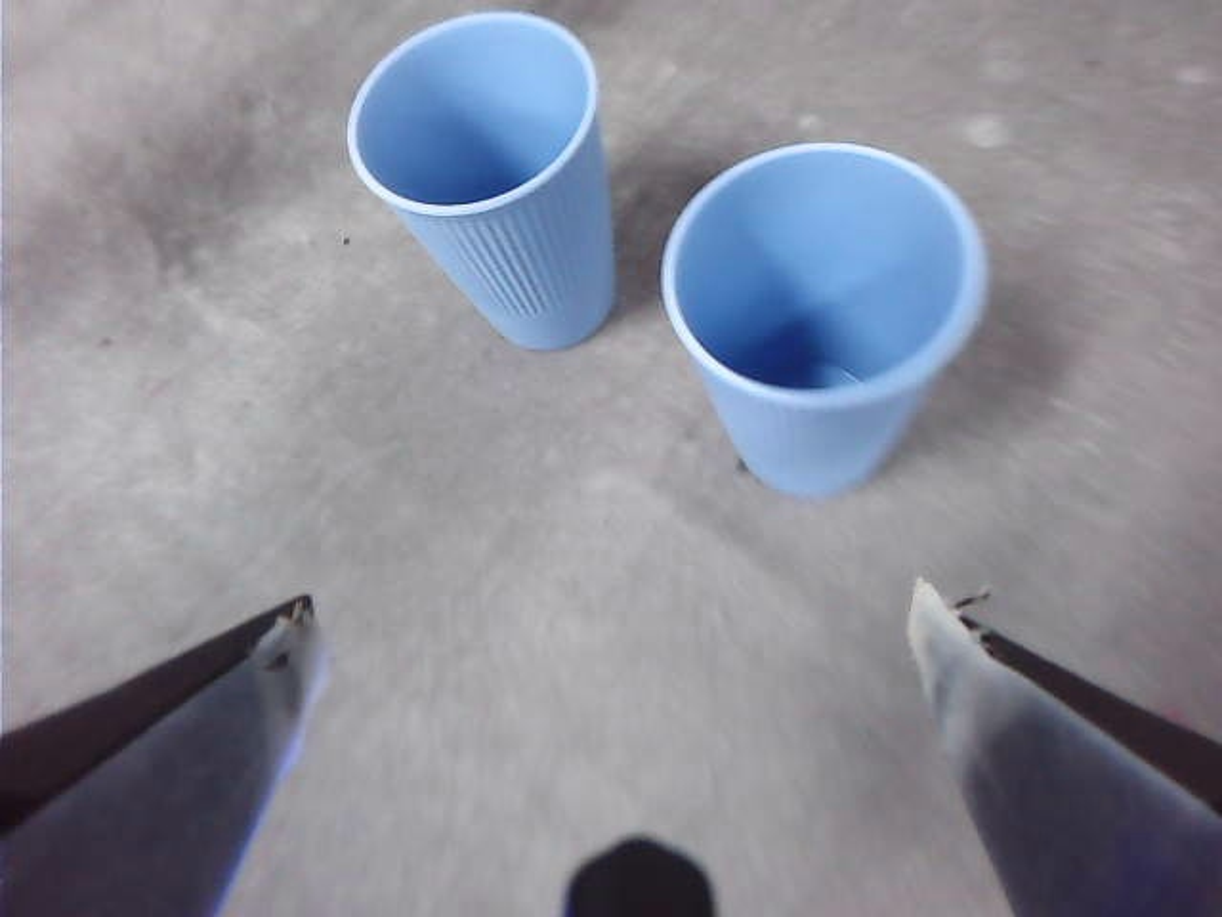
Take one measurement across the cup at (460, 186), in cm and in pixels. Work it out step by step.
Physical size: about 7.3 cm
Edge pixels: (378, 196), (604, 171)
Size in pixels = sqrt((604 - 378)^2 + (196 - 171)^2) = 227 px
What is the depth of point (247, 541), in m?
0.35
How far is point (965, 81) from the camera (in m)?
0.37
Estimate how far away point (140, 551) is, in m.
0.36
